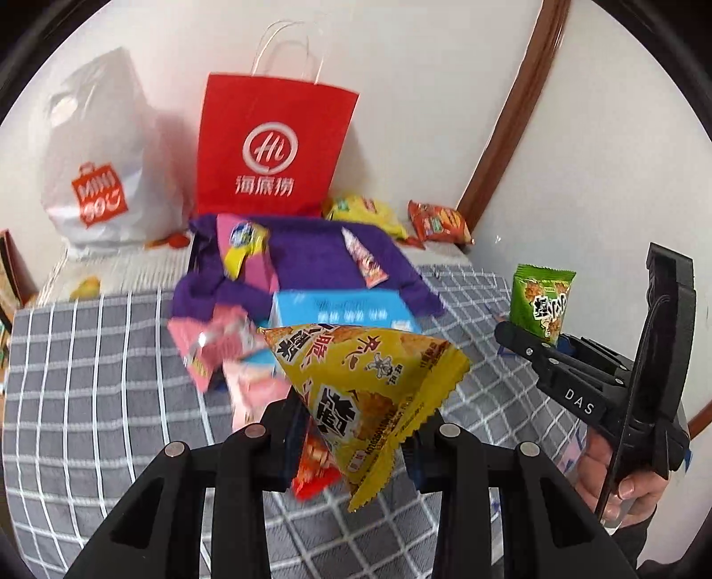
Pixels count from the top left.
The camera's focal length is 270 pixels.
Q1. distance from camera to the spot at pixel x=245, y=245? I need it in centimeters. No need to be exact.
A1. 32

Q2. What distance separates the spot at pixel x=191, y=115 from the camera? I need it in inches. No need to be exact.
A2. 13

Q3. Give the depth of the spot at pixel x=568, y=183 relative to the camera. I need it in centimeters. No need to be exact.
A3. 44

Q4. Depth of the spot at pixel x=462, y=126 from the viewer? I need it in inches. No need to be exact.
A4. 21

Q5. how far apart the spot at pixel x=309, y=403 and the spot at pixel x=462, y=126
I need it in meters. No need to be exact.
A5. 0.72

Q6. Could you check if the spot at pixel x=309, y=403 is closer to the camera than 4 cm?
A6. No.

